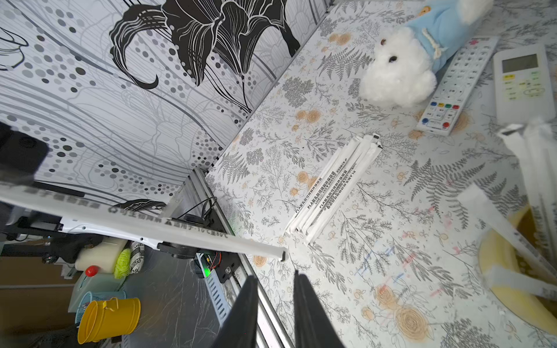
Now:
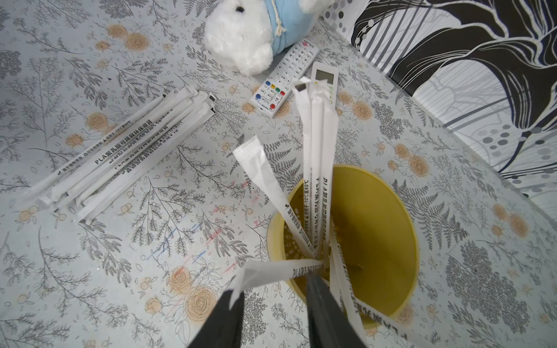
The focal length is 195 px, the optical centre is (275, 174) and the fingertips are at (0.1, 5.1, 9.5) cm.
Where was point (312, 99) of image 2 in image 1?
[527, 137]
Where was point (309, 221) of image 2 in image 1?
[550, 249]
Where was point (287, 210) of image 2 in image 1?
[518, 238]
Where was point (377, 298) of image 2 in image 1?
out of view
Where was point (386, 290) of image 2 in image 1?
out of view
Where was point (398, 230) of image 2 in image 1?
out of view
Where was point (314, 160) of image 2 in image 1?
[543, 187]
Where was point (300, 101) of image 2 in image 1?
[511, 141]
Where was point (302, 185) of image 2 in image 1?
[530, 210]
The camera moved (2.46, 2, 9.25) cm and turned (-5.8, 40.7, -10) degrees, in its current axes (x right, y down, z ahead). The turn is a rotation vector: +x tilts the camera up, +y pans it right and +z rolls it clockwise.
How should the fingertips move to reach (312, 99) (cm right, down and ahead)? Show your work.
In image 1: (527, 137)
Lens distortion: small
Corrected for the turn = (527, 137) rotated by (5.8, -40.7, 10) degrees = (319, 152)
Parallax in y = 152 - 99 = 53 px
Pixels from centre = 152 - 174 = -22 px
Depth = (focal length · move down - pixels from centre · move ahead) / parallax = (195 · 2 - (-22) · 9.25) / 53 = (390 - (-203.5)) / 53 = 593.5 / 53 = 11.2 cm
Right of the camera ≈ 2.1 cm
Down from the camera ≈ -4.0 cm
From the fingertips = (right, down, depth) - fingertips = (2.1, -4.0, 11.2) - (0.1, 5.1, 9.5) = (2.0, -9.1, 1.7) cm
Between the fingers? no
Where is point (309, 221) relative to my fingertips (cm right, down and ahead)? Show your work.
In image 1: (550, 249)
Lens distortion: small
Corrected for the turn = (550, 249) rotated by (5.8, -40.7, 10) degrees = (314, 220)
Parallax in x = 314 - 309 = 5 px, too small to triangulate
Depth ≈ 17.8 cm
Right of the camera ≈ 3.1 cm
Down from the camera ≈ 4.1 cm
From the fingertips = (right, down, depth) - fingertips = (3.1, 4.1, 17.8) - (0.1, 5.1, 9.5) = (3.0, -1.0, 8.3) cm
Between the fingers? no
